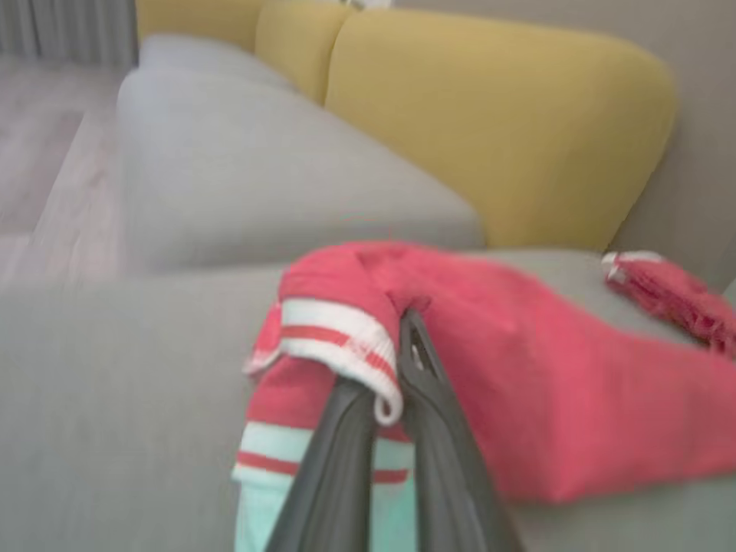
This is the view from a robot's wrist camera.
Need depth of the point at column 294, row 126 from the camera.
83.5 cm

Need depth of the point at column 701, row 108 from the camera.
68.5 cm

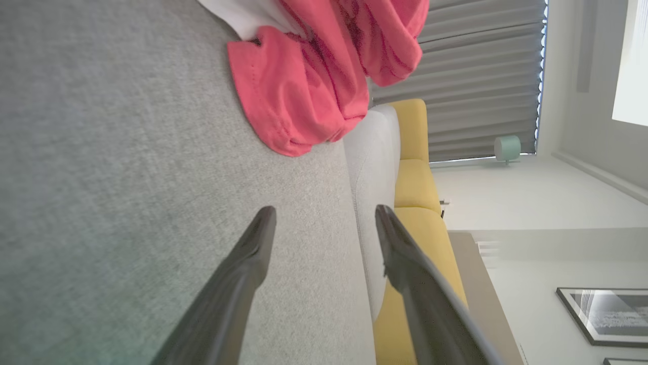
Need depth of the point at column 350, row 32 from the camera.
18.6 cm

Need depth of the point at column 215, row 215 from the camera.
12.3 cm

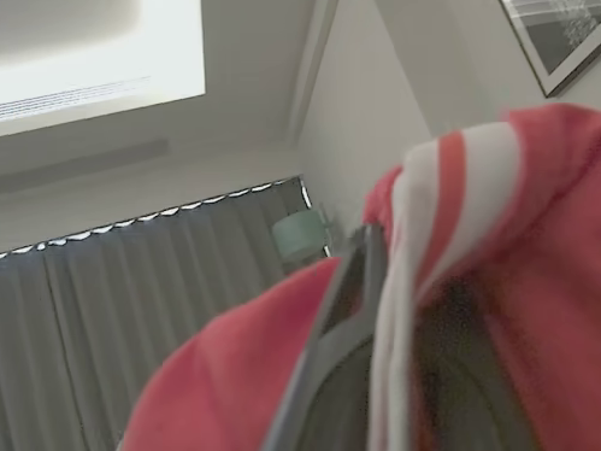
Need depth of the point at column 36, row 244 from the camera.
357.6 cm

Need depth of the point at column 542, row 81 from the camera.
168.1 cm

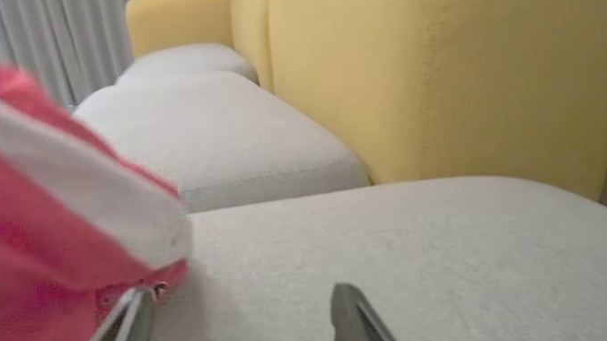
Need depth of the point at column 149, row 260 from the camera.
23.2 cm

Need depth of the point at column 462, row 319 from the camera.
25.6 cm

